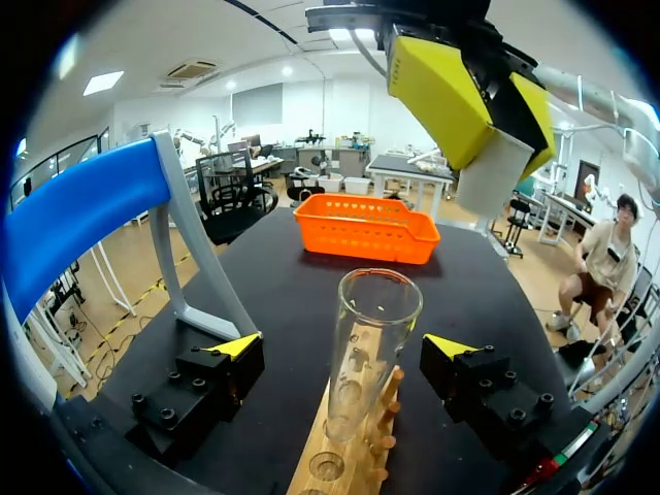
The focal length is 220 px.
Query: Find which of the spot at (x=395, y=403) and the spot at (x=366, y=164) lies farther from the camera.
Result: It would be the spot at (x=366, y=164).
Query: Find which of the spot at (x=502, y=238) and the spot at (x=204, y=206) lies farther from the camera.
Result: It would be the spot at (x=502, y=238).
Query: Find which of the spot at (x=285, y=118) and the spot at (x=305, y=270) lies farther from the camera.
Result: It would be the spot at (x=285, y=118).
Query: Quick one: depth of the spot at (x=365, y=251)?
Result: The spot at (x=365, y=251) sits about 0.44 meters away.
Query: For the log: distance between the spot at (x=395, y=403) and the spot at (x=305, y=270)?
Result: Around 0.31 meters.
